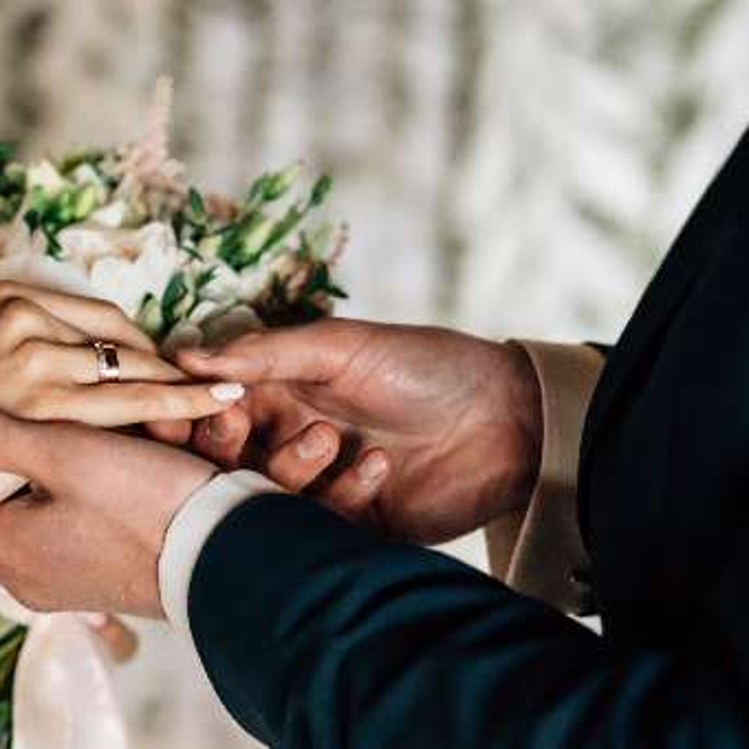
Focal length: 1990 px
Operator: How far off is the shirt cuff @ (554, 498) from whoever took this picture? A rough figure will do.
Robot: Approximately 29 inches.
